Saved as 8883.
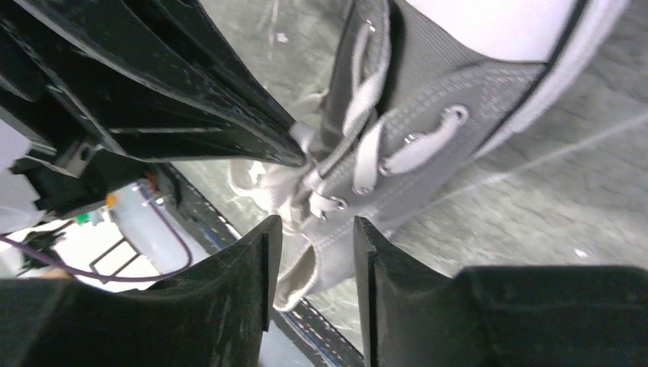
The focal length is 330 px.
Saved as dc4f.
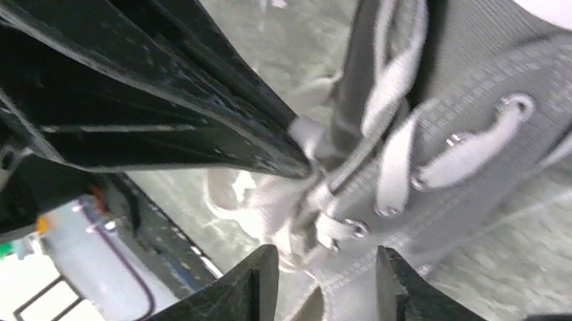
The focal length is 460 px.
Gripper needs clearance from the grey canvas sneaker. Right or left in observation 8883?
left
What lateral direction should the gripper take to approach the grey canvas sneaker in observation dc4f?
right
